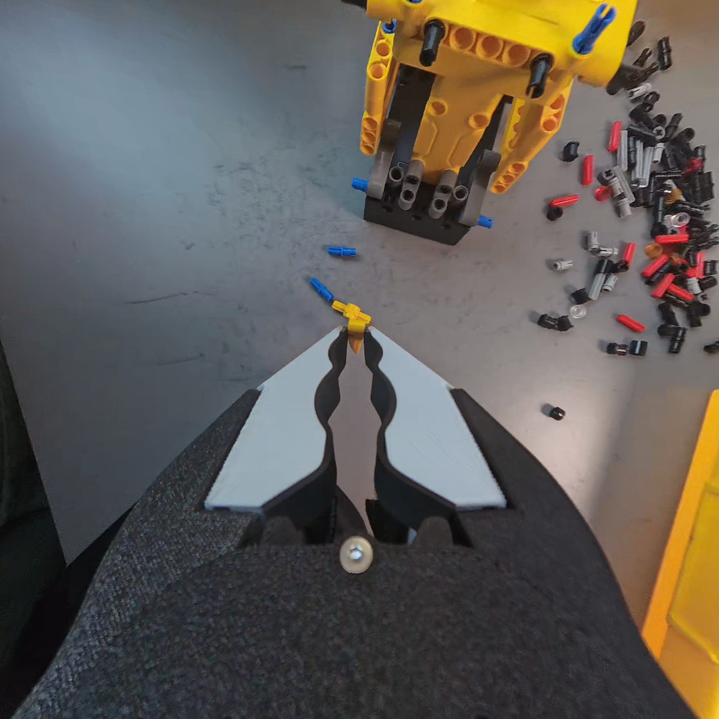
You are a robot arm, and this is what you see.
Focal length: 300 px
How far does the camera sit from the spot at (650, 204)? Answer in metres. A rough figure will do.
0.18
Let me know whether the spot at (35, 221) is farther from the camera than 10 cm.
yes
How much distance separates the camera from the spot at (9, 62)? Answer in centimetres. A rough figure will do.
17
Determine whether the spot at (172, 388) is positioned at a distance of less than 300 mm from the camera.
yes
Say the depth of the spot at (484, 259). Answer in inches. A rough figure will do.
7
